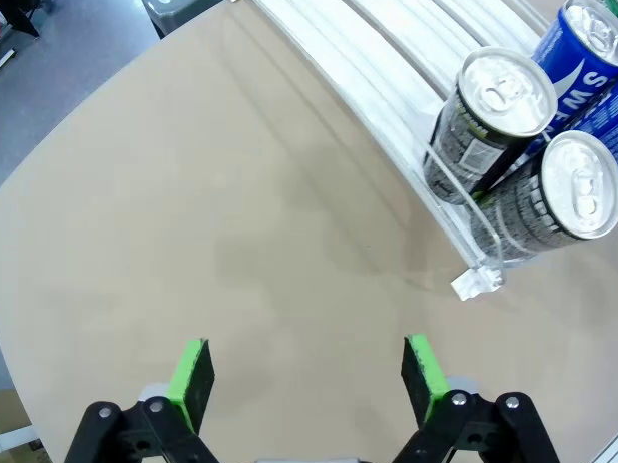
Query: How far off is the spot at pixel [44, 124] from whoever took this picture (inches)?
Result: 55.4 inches.
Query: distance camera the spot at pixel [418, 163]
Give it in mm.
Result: 262 millimetres.
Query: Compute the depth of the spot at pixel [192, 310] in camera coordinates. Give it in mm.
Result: 269 millimetres.
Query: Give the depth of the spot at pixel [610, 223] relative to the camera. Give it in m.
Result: 0.128 metres.
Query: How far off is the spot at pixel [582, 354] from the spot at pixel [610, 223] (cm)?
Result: 16.8 centimetres.
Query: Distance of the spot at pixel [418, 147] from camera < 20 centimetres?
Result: No.
